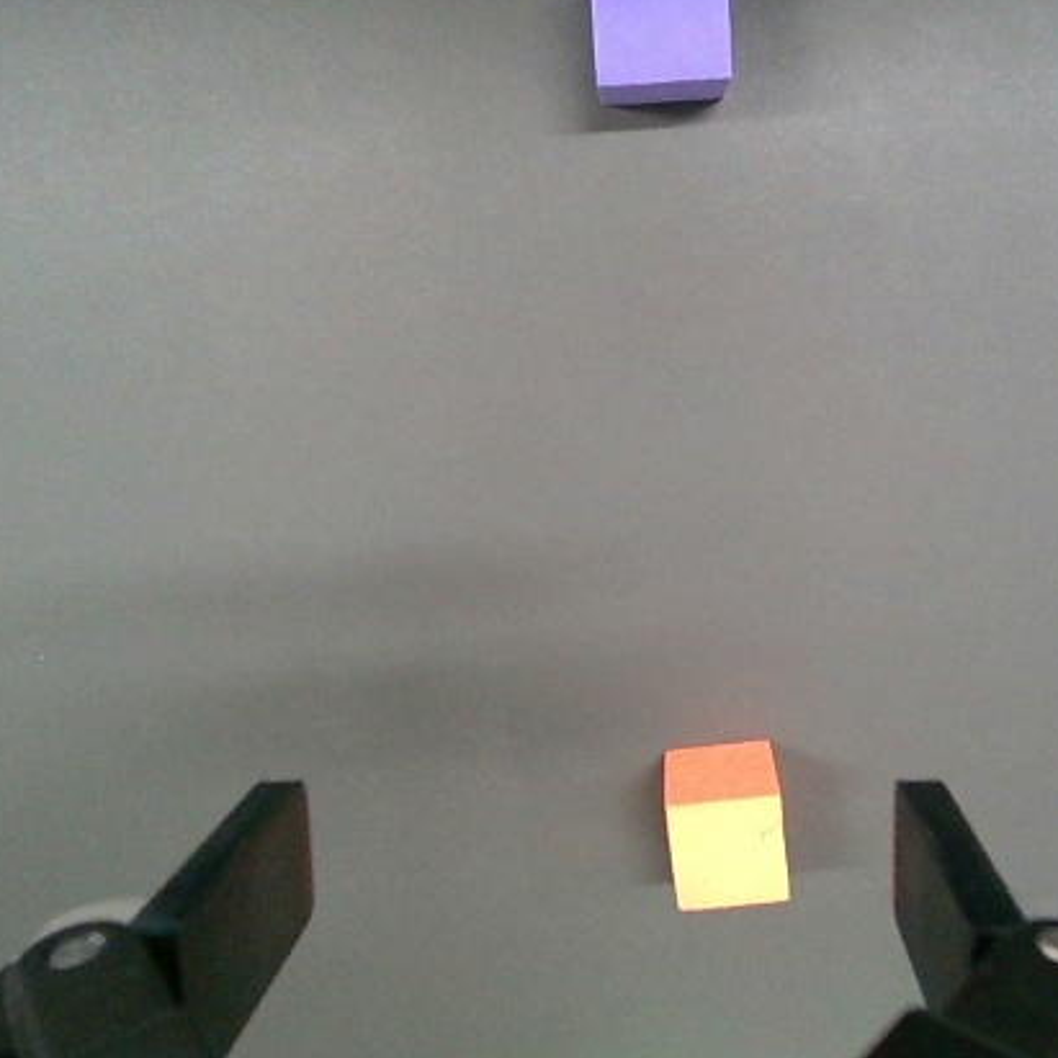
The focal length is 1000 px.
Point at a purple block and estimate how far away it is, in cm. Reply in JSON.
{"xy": [660, 9], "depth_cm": 43.7}
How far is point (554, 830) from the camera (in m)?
0.58
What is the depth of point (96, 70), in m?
0.50
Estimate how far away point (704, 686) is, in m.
0.56
